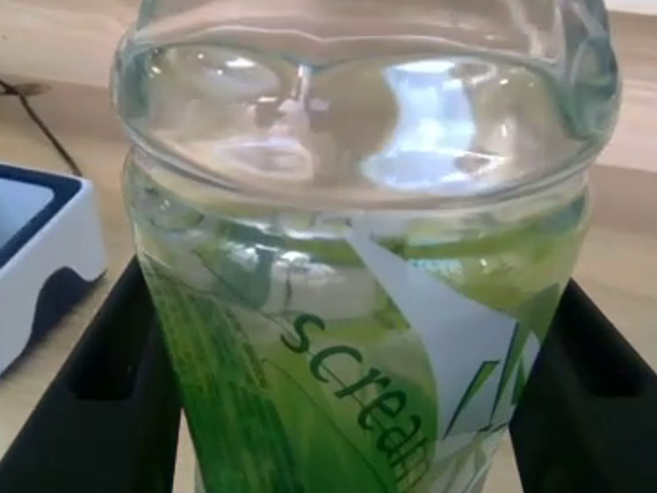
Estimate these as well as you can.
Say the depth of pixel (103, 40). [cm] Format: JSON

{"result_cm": 63.2}

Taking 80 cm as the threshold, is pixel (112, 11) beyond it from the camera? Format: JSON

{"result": false}

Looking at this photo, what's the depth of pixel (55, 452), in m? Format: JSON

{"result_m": 0.070}

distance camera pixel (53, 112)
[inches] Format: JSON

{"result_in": 23.1}

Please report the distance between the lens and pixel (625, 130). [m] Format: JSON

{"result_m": 0.556}

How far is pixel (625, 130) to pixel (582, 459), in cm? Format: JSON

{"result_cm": 55.1}

